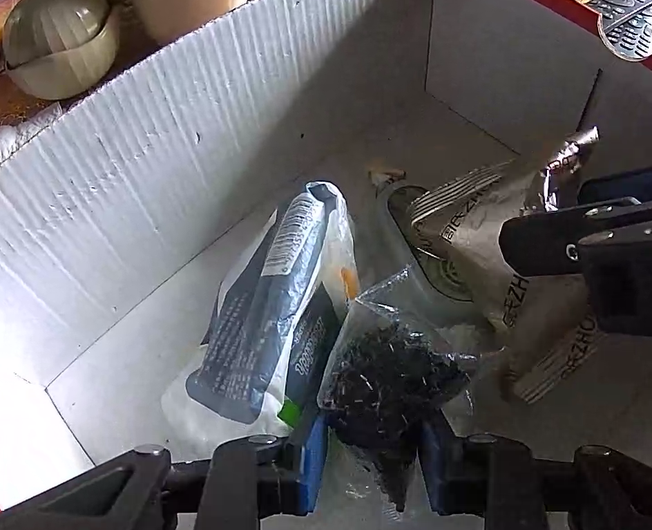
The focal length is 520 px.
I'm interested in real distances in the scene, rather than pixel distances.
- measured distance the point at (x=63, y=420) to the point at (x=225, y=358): 11.9 centimetres
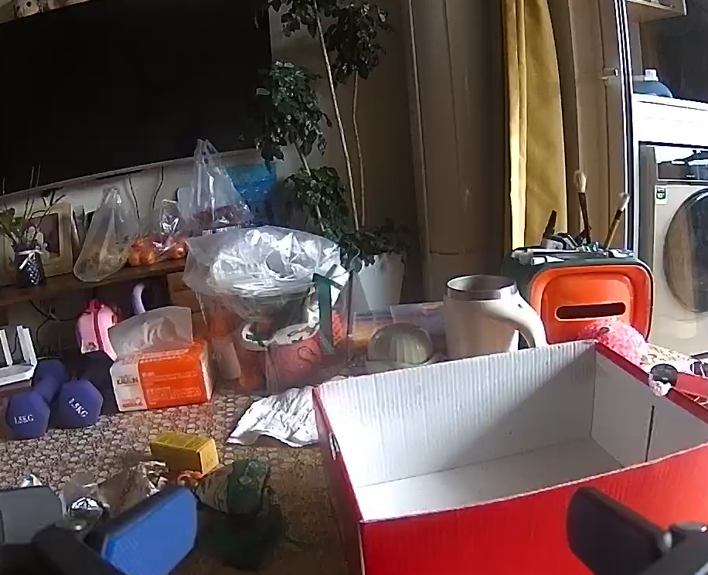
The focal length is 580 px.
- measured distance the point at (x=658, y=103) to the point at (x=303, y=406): 174.3 centimetres
